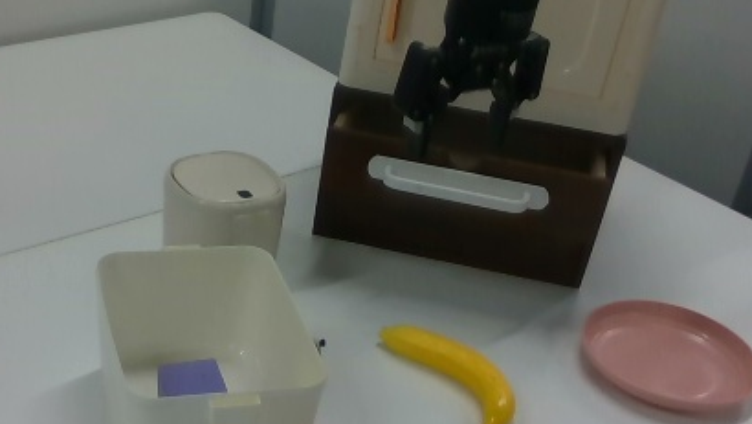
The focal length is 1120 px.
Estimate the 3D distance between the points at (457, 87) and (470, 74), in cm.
1.5
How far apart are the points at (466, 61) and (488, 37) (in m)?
0.035
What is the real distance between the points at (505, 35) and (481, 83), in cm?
6.2
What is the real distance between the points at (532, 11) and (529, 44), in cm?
6.5
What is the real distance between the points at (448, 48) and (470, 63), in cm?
2.4
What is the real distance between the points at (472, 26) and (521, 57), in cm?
9.3
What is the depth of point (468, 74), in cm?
96.5
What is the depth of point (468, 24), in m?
0.939
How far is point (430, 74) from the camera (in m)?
0.952
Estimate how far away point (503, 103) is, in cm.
103.3
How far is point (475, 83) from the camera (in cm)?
98.7
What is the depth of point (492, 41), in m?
0.938
